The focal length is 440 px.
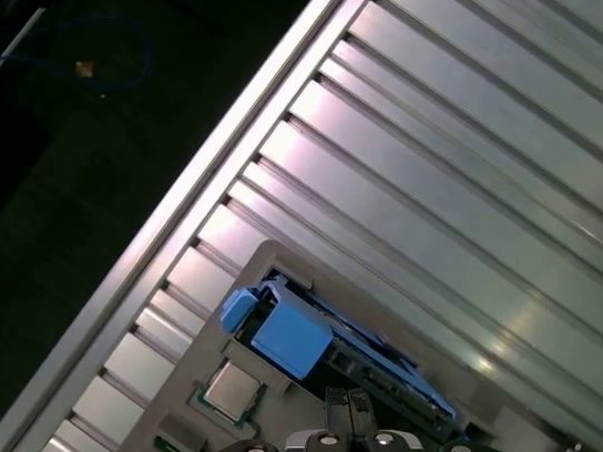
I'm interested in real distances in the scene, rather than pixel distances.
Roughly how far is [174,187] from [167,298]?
0.084 metres

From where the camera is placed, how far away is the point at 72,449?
0.331m

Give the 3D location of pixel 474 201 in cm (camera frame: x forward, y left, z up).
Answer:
(33.1, -13.4, 1.9)

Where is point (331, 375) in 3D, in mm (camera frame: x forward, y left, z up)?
(177, -12, -60)

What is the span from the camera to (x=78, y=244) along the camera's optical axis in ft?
3.761

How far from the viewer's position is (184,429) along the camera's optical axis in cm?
31.5

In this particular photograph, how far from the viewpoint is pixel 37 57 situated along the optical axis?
1.172 m

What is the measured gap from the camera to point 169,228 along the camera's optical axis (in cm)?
34.1

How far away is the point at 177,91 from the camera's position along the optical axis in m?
1.156

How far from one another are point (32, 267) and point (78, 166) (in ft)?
0.930

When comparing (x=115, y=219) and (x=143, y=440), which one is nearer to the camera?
(x=143, y=440)

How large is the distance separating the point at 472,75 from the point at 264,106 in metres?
0.165

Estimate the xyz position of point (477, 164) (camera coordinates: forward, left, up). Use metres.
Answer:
(0.332, -0.136, 0.048)

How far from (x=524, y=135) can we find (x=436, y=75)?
8.3 cm

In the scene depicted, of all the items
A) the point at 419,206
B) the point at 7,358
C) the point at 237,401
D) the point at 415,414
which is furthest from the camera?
the point at 7,358

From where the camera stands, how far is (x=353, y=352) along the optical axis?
181mm

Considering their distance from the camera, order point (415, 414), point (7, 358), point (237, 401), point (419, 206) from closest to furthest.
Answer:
point (415, 414), point (237, 401), point (419, 206), point (7, 358)

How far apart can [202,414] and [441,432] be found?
7.66 inches

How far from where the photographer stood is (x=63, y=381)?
0.337 meters

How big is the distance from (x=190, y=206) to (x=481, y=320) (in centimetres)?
24.0

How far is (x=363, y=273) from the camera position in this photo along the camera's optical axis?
13.06 inches

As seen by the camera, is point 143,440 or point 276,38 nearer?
point 143,440

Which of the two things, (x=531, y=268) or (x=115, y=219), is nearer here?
(x=531, y=268)
